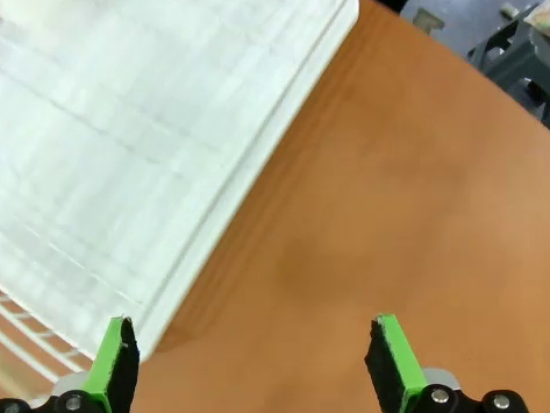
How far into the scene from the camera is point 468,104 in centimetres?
39.7

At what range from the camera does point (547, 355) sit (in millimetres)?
361

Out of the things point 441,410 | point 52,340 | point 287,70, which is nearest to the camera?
point 441,410

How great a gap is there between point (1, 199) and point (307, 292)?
292 mm

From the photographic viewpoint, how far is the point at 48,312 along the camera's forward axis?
32.1cm

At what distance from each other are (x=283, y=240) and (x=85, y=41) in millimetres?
272

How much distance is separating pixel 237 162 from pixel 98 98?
14.6 centimetres

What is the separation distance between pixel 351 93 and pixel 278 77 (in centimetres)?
7.1

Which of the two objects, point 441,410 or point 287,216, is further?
point 287,216

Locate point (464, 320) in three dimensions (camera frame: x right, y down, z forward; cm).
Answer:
(17.8, 10.5, 35.8)

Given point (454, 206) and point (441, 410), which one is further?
point (454, 206)

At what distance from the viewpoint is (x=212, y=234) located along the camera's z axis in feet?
1.135

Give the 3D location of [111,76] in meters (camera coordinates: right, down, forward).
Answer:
(-0.152, -0.123, 0.362)

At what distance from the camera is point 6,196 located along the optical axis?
33.4cm

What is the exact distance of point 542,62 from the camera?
91.8 cm

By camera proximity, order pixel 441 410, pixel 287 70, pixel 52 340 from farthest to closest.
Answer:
pixel 287 70, pixel 52 340, pixel 441 410

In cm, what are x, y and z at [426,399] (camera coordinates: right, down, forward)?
(4.0, 5.0, 9.7)

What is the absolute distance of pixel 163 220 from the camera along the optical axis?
0.341 m

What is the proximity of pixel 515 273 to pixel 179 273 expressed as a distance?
1.055 feet

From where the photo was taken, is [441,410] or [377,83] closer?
[441,410]

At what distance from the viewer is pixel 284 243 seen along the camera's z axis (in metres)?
0.354

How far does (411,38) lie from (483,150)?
0.137 m

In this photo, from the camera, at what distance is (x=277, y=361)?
33.7 centimetres
